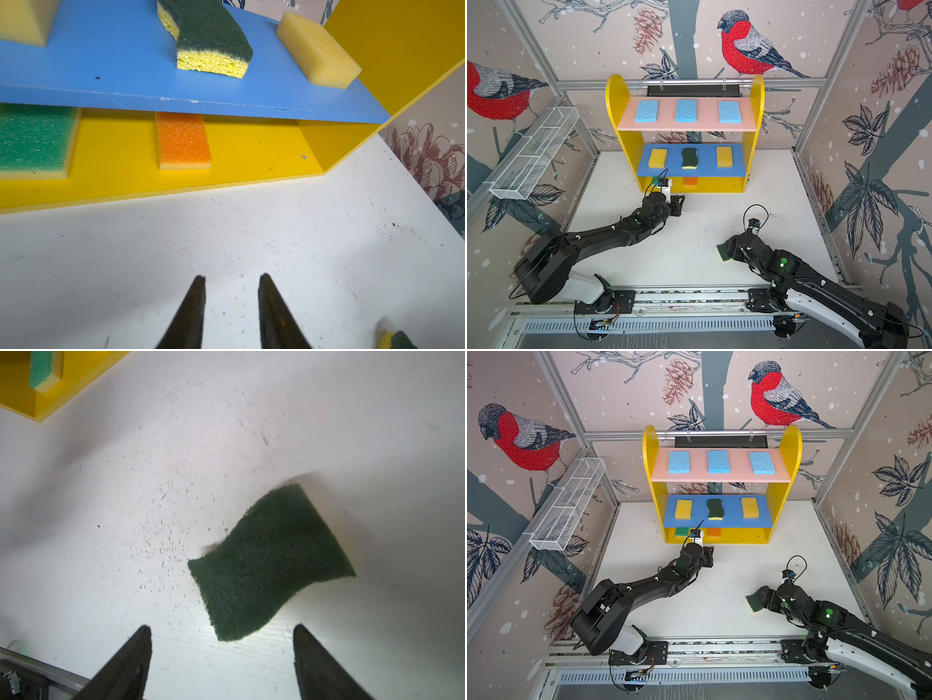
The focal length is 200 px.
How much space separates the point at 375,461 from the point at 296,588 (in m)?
0.097

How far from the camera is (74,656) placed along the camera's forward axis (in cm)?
27.5

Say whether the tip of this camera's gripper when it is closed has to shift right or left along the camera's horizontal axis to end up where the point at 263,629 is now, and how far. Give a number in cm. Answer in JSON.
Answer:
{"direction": "right", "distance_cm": 3.1}

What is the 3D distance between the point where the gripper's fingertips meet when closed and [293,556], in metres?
0.068

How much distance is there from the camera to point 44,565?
329 millimetres

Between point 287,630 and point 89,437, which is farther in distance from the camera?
point 89,437

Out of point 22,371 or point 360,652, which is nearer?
point 360,652

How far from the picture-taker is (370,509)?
137mm

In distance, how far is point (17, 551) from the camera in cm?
38.0

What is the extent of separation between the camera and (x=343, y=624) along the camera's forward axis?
5.51 inches

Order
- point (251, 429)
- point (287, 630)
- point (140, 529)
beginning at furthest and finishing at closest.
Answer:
point (140, 529)
point (251, 429)
point (287, 630)

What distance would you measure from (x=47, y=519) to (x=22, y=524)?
4.23 inches

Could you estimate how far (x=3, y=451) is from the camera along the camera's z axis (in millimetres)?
451

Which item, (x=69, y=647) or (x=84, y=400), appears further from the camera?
(x=84, y=400)

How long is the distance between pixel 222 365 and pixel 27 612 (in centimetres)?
49.8

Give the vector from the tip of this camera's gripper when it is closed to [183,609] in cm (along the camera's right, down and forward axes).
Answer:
(-4.4, 3.0, 10.3)

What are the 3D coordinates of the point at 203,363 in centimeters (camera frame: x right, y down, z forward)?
(-3.2, -16.1, 20.5)

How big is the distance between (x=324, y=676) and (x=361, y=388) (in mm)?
169

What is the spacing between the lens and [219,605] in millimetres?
158

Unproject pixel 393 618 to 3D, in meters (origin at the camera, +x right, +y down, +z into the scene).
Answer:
(0.100, 0.055, 0.129)

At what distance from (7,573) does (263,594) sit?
1.853 ft

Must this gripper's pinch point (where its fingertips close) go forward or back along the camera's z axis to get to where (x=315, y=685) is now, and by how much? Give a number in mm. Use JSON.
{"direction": "back", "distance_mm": 17}

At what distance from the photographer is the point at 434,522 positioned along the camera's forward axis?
12.4 cm

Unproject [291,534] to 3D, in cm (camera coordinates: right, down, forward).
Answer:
(4.0, 0.6, 13.6)

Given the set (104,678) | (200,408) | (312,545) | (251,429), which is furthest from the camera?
(200,408)

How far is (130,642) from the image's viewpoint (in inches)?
3.09

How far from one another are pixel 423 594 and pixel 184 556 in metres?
0.182
